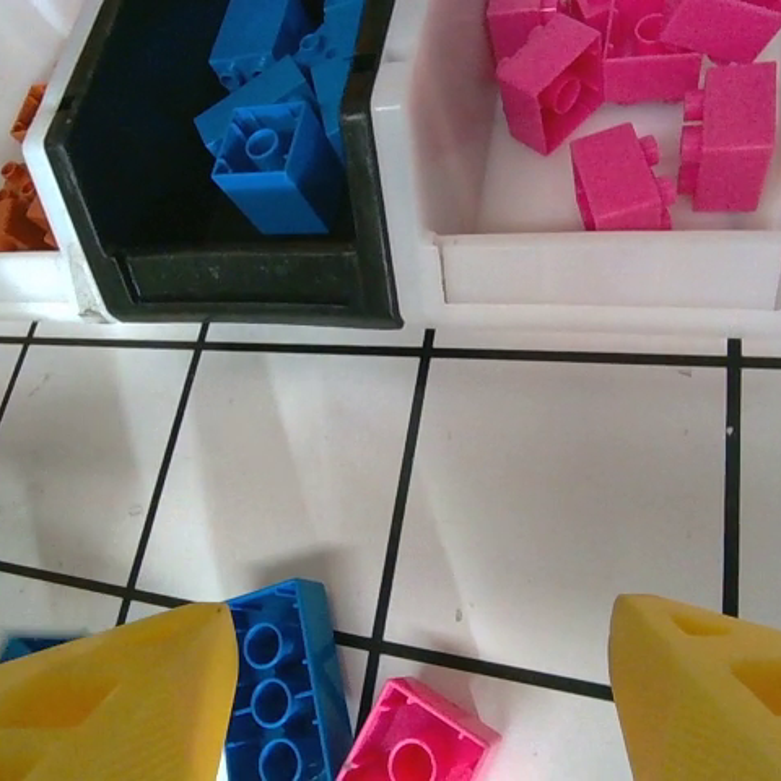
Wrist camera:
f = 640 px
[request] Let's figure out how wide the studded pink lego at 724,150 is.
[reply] 0.026 meters
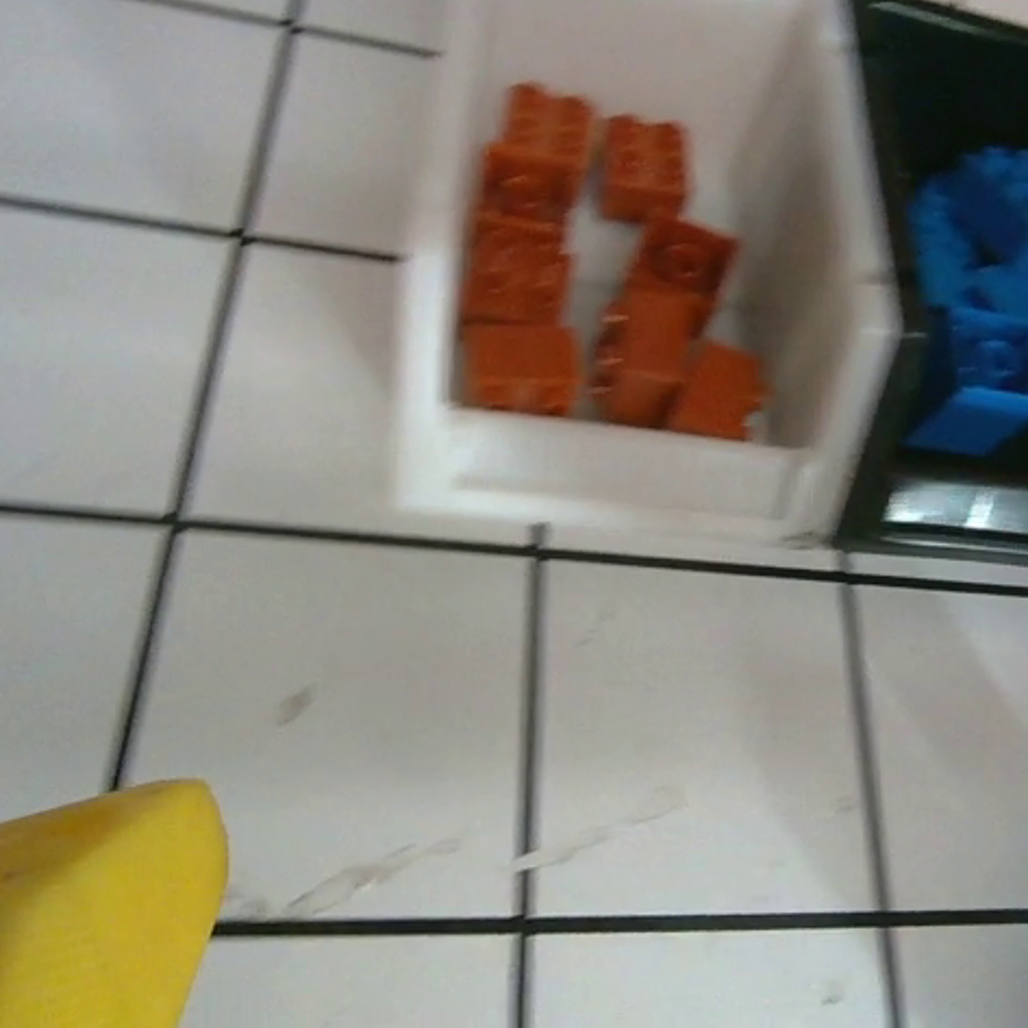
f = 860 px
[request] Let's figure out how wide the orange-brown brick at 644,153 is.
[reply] 0.030 meters
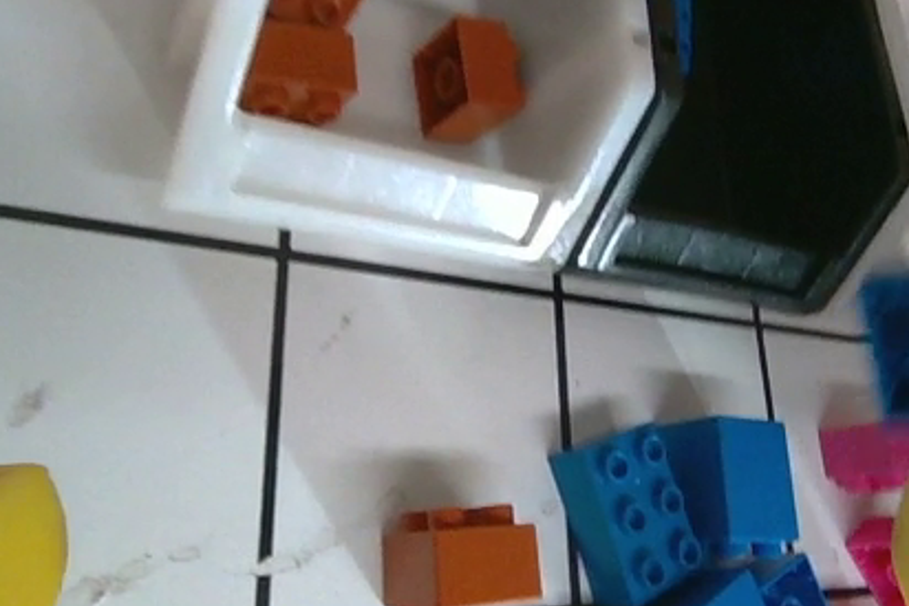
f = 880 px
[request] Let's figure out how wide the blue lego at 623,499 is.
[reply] 0.036 meters
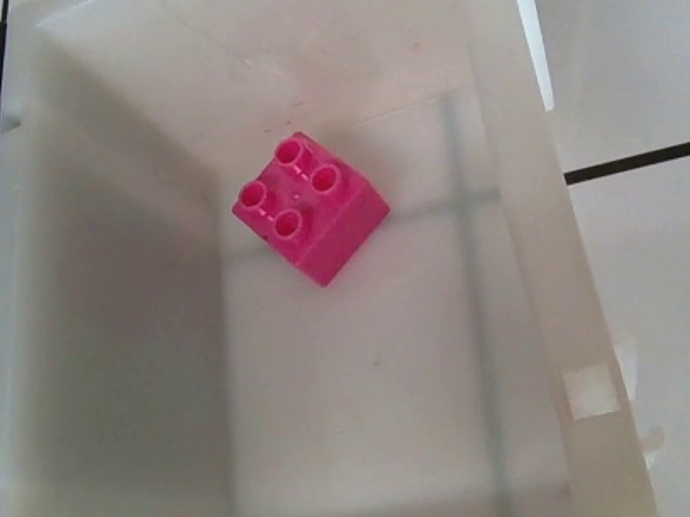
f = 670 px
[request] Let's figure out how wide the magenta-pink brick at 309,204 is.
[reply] 0.036 meters
